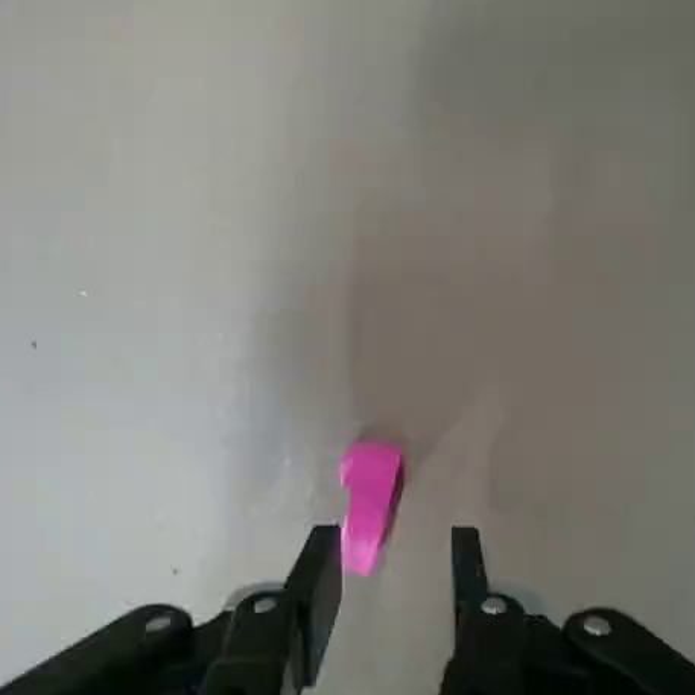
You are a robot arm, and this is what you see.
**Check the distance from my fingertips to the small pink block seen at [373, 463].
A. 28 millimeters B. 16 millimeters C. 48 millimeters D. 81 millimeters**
A. 28 millimeters

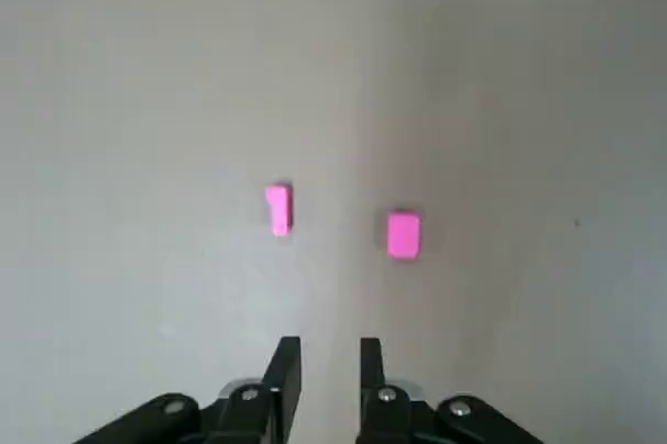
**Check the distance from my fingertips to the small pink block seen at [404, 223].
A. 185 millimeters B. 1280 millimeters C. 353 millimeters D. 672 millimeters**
A. 185 millimeters

